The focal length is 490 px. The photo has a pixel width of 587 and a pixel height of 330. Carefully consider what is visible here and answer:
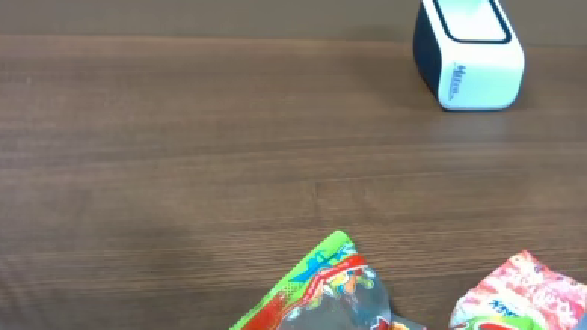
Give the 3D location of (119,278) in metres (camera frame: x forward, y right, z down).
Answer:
(0.305, -0.104, 0.069)

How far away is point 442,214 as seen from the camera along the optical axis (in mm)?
359

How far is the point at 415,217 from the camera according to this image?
355 millimetres

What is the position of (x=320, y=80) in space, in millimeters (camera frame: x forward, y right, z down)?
(526, 30, -89)

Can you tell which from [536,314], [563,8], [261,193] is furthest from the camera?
[563,8]

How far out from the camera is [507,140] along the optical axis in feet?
1.46

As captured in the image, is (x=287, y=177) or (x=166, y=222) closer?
(x=166, y=222)

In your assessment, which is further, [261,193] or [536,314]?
[261,193]

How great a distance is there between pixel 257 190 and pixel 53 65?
11.19 inches

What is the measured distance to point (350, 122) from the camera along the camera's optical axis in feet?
1.51

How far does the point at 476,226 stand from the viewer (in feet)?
1.14

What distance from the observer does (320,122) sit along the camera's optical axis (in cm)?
45.9

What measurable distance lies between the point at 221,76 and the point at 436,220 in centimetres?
28.1

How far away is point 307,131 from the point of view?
1.463ft

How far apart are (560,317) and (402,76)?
349 mm

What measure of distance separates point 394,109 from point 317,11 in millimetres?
183

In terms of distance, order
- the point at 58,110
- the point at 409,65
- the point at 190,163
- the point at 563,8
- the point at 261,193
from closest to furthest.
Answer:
the point at 261,193
the point at 190,163
the point at 58,110
the point at 409,65
the point at 563,8

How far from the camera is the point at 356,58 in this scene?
575mm

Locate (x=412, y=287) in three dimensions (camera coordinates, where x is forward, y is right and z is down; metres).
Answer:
(0.302, 0.076, 0.078)

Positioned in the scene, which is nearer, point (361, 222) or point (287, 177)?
point (361, 222)

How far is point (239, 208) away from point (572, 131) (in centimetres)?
34.1

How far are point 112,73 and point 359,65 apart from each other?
26.0 cm

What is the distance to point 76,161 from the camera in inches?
15.64
